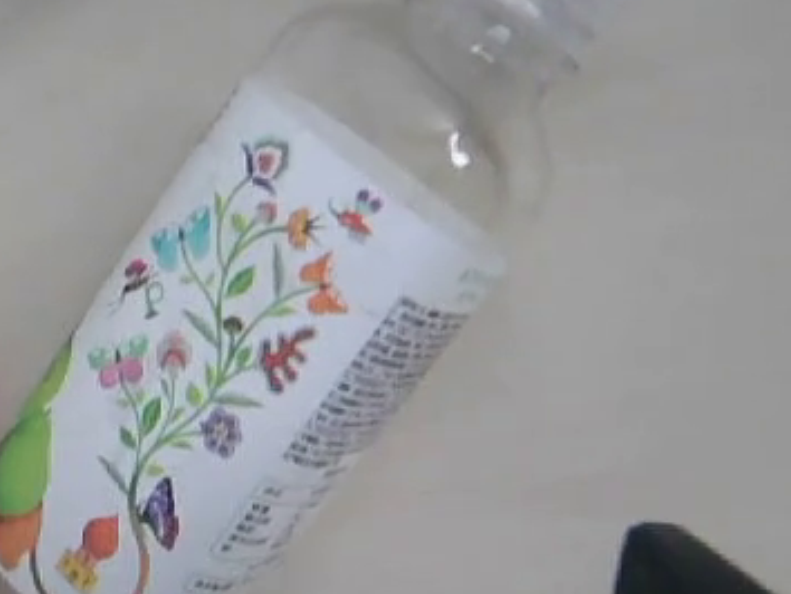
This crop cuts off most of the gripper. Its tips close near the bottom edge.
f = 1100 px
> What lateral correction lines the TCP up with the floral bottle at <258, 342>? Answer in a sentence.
For the fingers to line up with the floral bottle at <258, 342>, the hand should shift 6 millimetres left.
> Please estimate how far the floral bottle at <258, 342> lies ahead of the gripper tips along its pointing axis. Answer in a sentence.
The forward distance from the fingertips along the gripper's axis to the floral bottle at <258, 342> is 90 millimetres.
